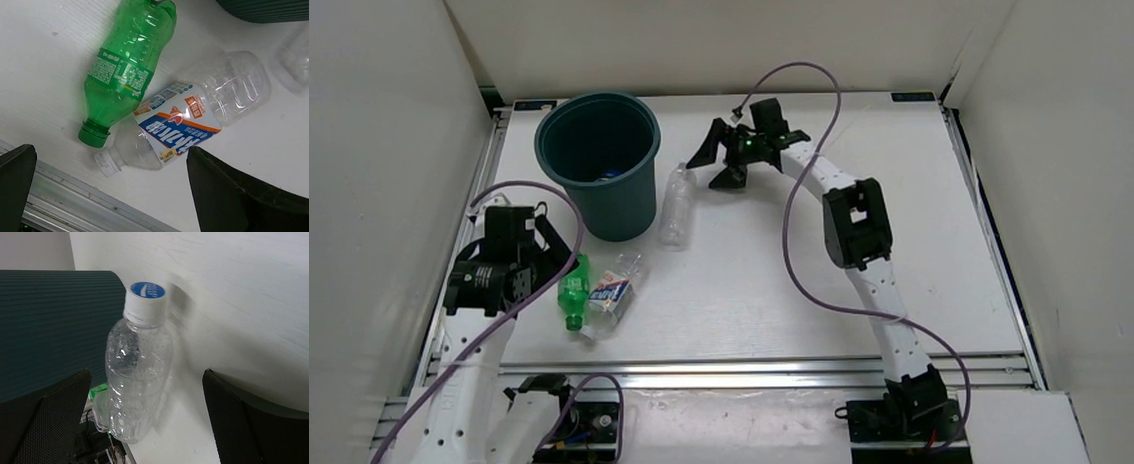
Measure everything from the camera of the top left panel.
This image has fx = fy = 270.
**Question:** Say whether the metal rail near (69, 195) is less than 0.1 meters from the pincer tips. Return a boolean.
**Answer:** False

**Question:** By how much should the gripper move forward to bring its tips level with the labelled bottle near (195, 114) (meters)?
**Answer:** 0.093 meters

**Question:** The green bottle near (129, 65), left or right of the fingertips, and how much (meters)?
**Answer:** Right: 0.014 meters

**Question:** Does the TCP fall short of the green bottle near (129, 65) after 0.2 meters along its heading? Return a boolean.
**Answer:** False

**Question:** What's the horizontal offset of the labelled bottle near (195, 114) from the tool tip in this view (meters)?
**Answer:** Right: 0.079 meters

